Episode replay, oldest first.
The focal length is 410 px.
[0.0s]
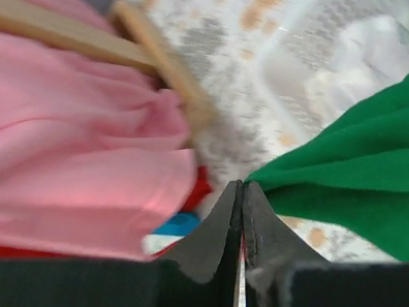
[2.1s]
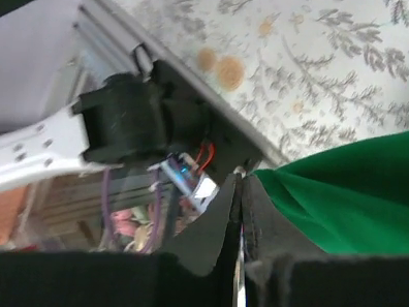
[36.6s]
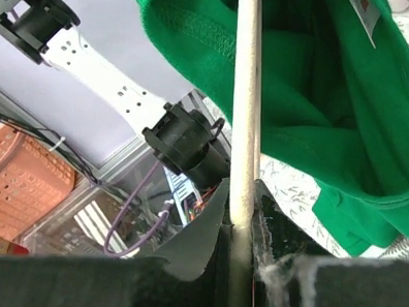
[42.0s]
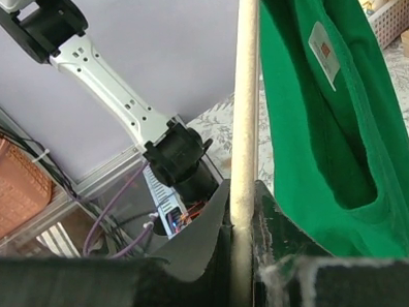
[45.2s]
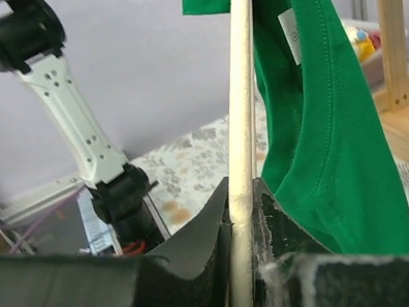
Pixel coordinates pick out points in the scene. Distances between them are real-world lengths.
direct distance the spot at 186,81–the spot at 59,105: 45.3 centimeters
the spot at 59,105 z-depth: 56.4 centimeters
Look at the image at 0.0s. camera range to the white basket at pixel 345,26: 41.3 centimeters
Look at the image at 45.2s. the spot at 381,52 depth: 81.5 centimeters
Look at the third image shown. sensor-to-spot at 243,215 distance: 10.4 centimeters
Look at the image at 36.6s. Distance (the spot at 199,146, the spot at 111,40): 36.3 centimeters
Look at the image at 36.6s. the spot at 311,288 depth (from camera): 3.3 centimeters
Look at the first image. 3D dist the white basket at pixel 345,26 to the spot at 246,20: 16.2 centimeters
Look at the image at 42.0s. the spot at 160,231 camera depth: 73.1 centimeters
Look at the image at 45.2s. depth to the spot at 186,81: 97.7 centimeters
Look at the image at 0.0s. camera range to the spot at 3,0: 38.1 centimeters
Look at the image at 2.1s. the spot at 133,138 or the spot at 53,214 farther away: The spot at 53,214
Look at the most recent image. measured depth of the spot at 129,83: 92.5 centimeters
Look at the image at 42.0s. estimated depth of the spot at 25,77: 83.7 centimeters
